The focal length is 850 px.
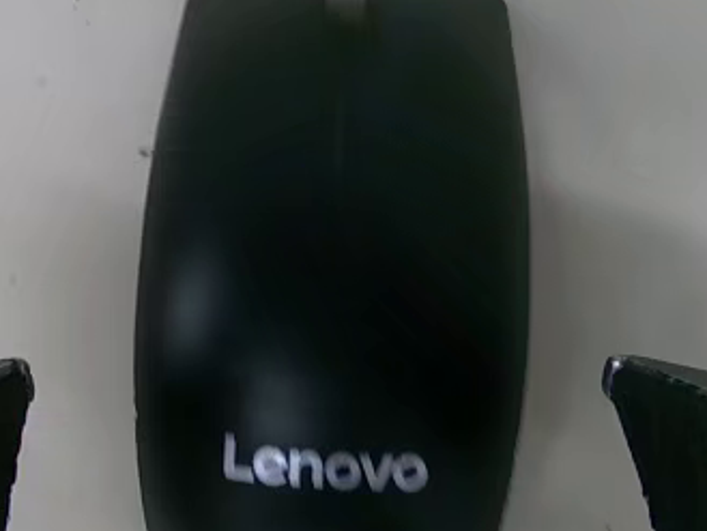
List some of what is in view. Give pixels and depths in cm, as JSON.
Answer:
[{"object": "smooth black curved mouse cover", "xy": [334, 286], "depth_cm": 11.2}]

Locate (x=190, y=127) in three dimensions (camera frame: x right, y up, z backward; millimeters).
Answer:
(-26, 21, -128)

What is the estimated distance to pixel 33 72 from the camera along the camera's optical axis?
0.150 metres

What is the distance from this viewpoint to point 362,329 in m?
0.110

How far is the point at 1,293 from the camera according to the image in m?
0.136

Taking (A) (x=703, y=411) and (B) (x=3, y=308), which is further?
(B) (x=3, y=308)

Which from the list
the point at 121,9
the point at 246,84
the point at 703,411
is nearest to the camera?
the point at 703,411

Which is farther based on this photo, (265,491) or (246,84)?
(246,84)

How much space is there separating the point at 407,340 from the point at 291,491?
25 mm

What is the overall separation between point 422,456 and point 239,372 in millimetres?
26

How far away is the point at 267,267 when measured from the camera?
11.4cm

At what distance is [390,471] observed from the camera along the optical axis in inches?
4.21

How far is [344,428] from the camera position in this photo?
0.107 metres

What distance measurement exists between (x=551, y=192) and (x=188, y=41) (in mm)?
66

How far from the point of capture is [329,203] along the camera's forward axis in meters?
0.118

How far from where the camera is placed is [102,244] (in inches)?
5.52

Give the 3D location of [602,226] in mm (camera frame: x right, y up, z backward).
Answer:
(41, 6, -147)

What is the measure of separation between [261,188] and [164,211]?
1.5cm
